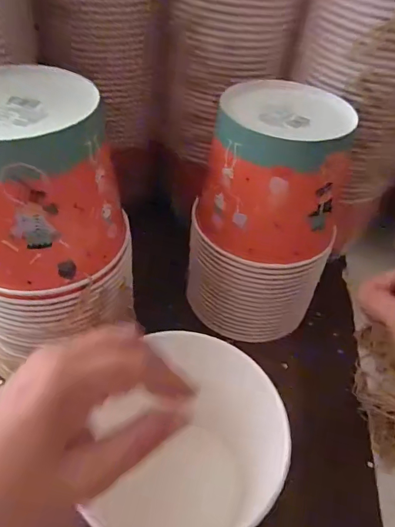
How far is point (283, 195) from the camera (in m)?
0.41
